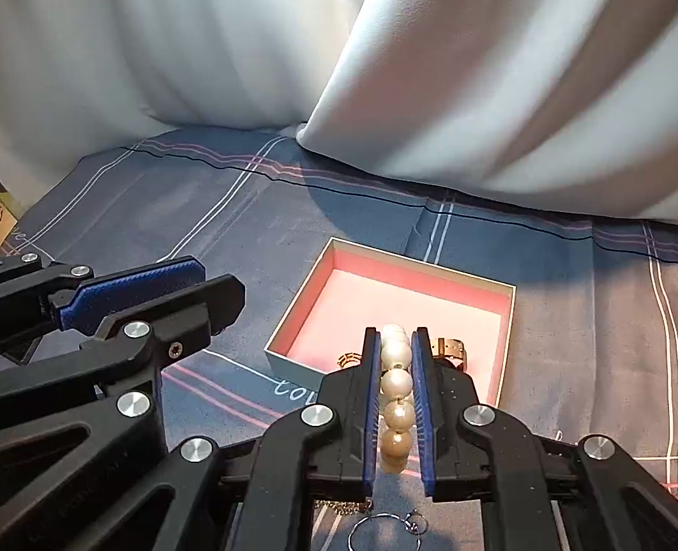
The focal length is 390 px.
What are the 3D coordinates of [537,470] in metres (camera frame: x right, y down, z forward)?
(0.036, 0.039, 0.062)

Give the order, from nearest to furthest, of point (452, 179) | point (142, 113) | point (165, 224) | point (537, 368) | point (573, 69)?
point (573, 69) < point (537, 368) < point (452, 179) < point (165, 224) < point (142, 113)

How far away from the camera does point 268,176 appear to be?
59.2cm

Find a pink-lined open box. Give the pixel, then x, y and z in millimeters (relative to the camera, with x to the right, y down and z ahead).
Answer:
(331, 297), at (-9, 24, 431)

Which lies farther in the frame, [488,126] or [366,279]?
[366,279]

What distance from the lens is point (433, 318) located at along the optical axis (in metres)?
0.405

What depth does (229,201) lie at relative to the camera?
55.9 centimetres

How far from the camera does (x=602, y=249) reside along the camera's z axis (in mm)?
440

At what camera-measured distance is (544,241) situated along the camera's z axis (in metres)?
0.455

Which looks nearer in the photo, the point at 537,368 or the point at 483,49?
the point at 483,49

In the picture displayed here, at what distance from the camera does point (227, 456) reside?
0.256 feet

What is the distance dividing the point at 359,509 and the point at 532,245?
1.209ft

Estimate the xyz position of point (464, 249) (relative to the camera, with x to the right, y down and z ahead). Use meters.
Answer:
(0.153, -0.030, 0.464)

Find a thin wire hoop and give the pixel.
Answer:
(385, 544)

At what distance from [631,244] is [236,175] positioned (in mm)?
602

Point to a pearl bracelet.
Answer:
(398,400)

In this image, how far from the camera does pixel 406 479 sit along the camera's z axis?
297 millimetres

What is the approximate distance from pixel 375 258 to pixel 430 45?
224 millimetres

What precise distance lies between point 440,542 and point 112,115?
2.713 ft

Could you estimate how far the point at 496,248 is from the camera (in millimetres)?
458
